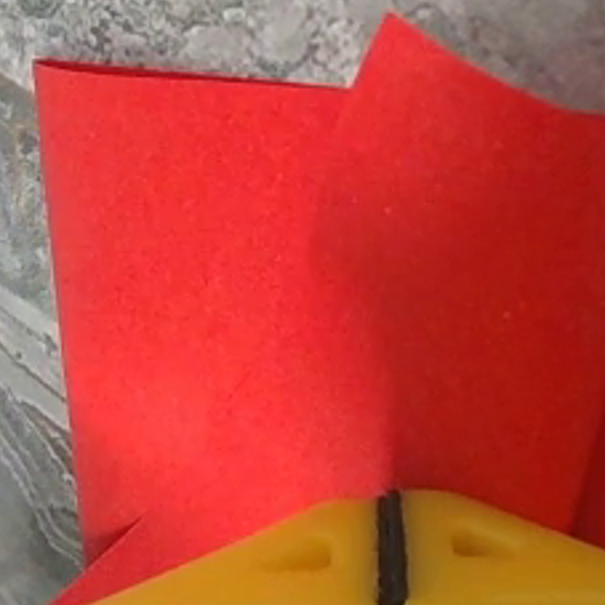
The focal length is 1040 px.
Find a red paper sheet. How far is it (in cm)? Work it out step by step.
Pixel: (419, 278)
Endpoints: (417, 33), (466, 494)
Size in pixels = sqrt((466 - 417)^2 + (494 - 33)^2) = 464 px
True size: about 3.9 cm
Distance = focal length * true size / size in pixels = 1040 * 3.9 / 464 = 8.7 cm
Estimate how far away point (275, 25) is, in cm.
9.1
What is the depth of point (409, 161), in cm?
8.3
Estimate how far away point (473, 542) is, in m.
0.08
